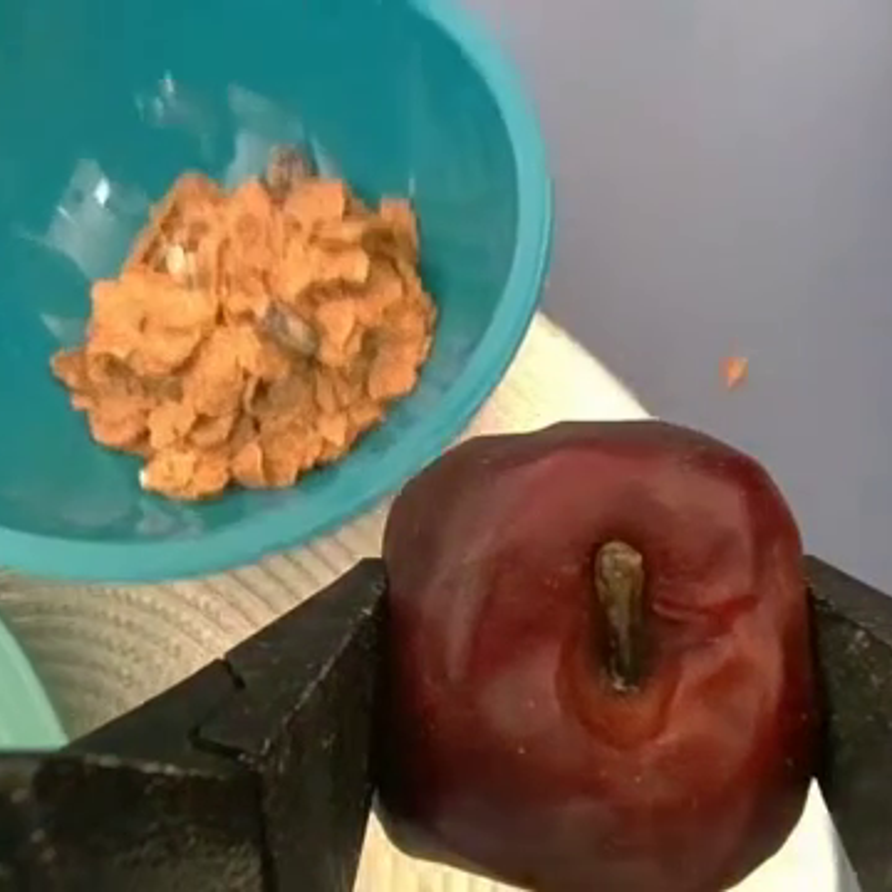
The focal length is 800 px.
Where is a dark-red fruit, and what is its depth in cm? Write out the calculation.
Position in the image: (603, 650)
Opposite edges: (390, 656), (808, 656)
Apparent size = 808 − 390 = 418 px
Actual size ≈ 4.6 cm
Depth = focal length × actual size / apparent size = 800 × 4.6 / 418 = 8.8 cm
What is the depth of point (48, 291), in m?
0.197
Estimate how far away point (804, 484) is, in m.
0.213
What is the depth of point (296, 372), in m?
0.185
